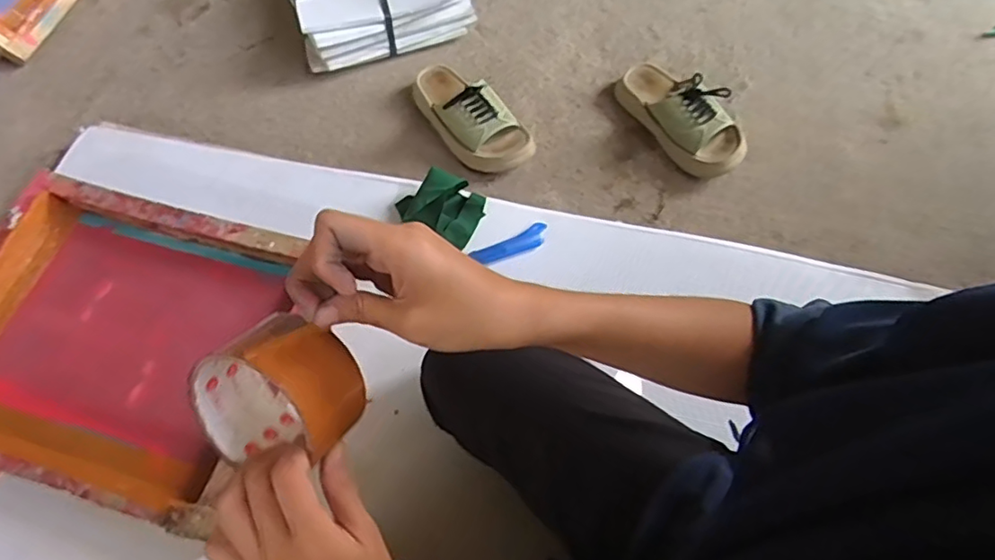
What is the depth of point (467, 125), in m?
0.849
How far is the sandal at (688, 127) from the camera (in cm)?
88.3
